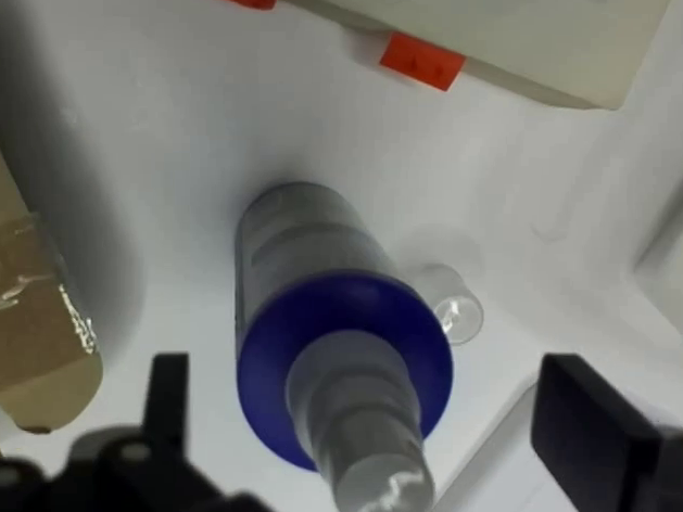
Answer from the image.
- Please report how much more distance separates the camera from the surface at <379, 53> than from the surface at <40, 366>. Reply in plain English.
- My estimate is 4.4 centimeters.
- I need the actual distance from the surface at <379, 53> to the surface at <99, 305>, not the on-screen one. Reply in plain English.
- They're about 14.3 centimeters apart.
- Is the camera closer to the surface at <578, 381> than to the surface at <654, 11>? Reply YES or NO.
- YES.
